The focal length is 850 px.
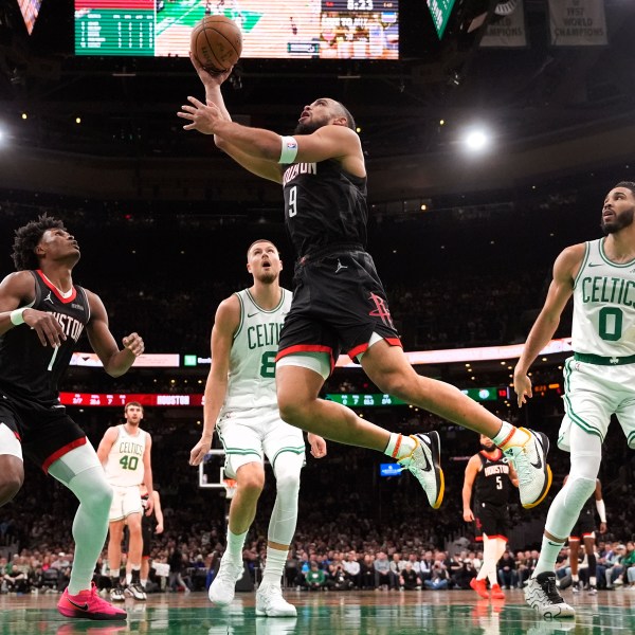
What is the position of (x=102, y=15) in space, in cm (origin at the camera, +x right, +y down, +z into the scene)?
(-443, -621, 1739)

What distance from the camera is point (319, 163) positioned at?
4.99 meters

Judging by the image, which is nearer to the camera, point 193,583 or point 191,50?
point 191,50

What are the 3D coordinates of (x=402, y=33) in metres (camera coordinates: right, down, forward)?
(1.99, -6.63, 19.73)

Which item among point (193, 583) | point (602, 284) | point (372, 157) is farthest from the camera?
point (372, 157)

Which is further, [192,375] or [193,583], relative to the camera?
[192,375]

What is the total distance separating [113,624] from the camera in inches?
195

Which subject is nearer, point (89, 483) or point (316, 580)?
point (89, 483)

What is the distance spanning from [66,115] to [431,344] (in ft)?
51.3

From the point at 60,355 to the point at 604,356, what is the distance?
3666 mm

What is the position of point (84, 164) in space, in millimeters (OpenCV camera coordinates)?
(-8932, -5854, 32375)

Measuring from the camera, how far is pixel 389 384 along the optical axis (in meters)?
4.60

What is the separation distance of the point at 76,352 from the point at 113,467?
757 inches

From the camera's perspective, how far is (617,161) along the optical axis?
30.5 metres

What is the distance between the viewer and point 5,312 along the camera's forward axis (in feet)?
16.5

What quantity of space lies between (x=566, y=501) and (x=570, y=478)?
5.8 inches

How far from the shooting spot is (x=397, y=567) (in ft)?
78.1

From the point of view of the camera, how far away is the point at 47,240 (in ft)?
18.8

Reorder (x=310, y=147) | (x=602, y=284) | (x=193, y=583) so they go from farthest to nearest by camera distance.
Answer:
(x=193, y=583)
(x=602, y=284)
(x=310, y=147)

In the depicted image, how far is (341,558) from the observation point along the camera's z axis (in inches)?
956

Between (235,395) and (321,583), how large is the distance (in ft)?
57.6

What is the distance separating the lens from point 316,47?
17891mm

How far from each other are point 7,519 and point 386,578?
45.6 feet
